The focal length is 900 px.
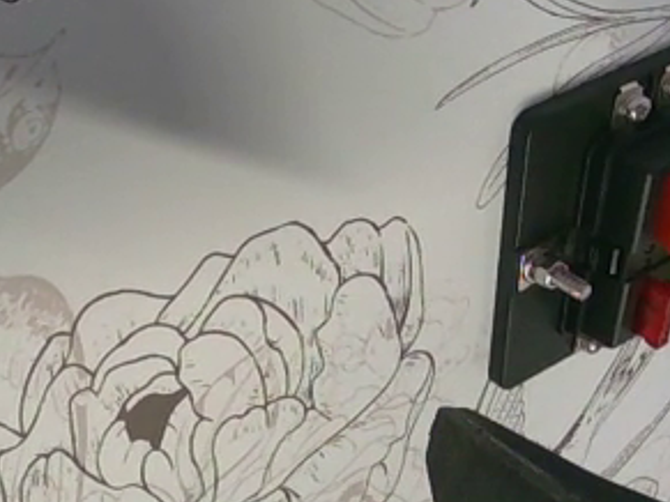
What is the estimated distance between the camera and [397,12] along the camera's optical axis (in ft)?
0.60

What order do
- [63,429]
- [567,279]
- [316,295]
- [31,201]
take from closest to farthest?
[31,201] < [63,429] < [316,295] < [567,279]

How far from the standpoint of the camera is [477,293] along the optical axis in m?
0.24

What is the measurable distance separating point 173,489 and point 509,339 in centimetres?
10.1

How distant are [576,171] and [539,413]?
0.304 ft

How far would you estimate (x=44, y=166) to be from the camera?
149mm

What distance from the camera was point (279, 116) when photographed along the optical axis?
0.17 metres

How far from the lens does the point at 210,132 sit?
0.549 feet

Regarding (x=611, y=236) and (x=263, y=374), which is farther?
(x=611, y=236)

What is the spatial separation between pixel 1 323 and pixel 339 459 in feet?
0.37

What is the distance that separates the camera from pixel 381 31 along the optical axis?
0.18m

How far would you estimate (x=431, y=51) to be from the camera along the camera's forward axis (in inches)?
7.56

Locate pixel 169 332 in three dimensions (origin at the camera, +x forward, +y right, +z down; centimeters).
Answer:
(18.4, -3.4, 1.7)

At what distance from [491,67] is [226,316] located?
0.08 metres

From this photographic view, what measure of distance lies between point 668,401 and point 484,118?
178 millimetres

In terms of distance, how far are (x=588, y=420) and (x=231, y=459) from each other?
14.7 cm

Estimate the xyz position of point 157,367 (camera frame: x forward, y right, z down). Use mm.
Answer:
(187, -37, 24)

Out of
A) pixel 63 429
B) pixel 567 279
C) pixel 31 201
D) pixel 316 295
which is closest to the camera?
pixel 31 201

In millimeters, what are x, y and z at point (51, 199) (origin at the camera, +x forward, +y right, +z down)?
(153, -49, -9)

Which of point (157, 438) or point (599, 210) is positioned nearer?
point (157, 438)

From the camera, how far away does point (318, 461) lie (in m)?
0.24

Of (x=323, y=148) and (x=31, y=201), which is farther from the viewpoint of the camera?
(x=323, y=148)

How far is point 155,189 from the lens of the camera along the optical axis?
166 mm
